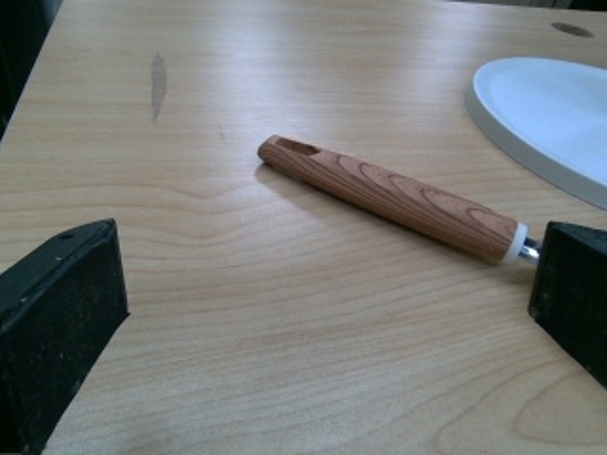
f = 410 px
In the actual world, point (x=93, y=158) is how far from point (x=562, y=213)? [cm] Answer: 23.4
Which one is less deep in the scene, point (x=29, y=275) or point (x=145, y=349)? Answer: point (x=29, y=275)
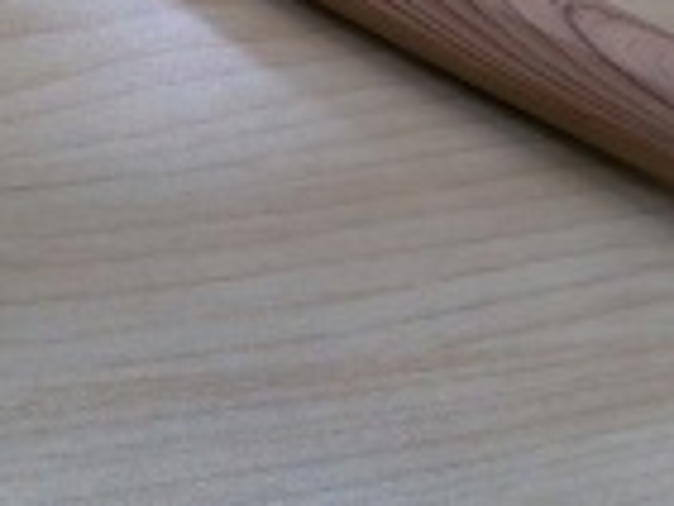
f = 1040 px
In the actual world, point (x=35, y=403) is how far from point (x=623, y=451)? [cm] Answer: 7.5
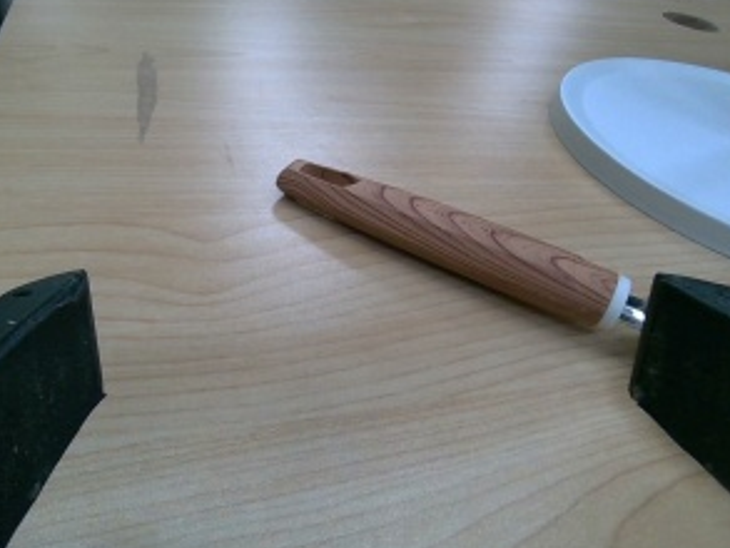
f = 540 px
In the actual world, point (x=26, y=188) is how far from point (x=108, y=404)? [cm] Answer: 9.9
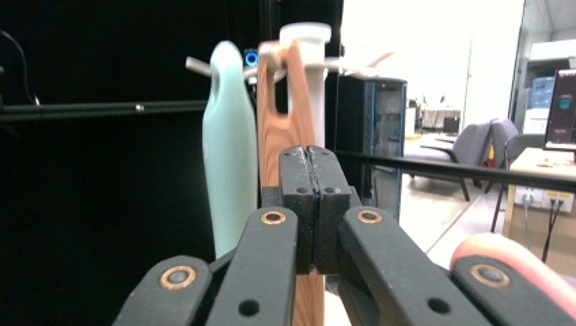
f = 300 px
In the actual world, point (x=42, y=105) is how far from point (x=548, y=222)? [cm] Answer: 182.9
